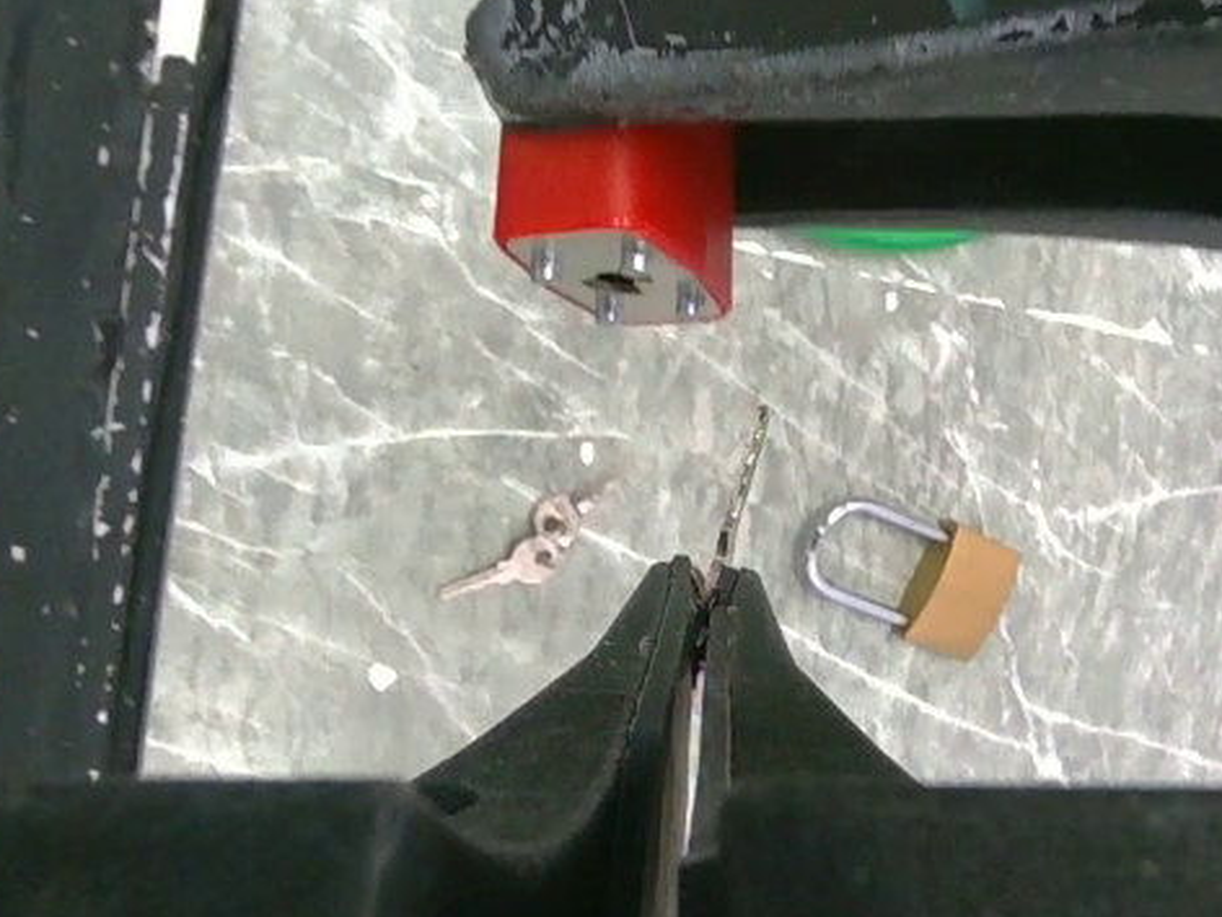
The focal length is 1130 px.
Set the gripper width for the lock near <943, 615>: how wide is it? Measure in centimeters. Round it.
5
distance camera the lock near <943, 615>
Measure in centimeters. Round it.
50
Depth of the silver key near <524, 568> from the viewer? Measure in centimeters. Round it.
41
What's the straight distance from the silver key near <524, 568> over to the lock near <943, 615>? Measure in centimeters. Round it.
20
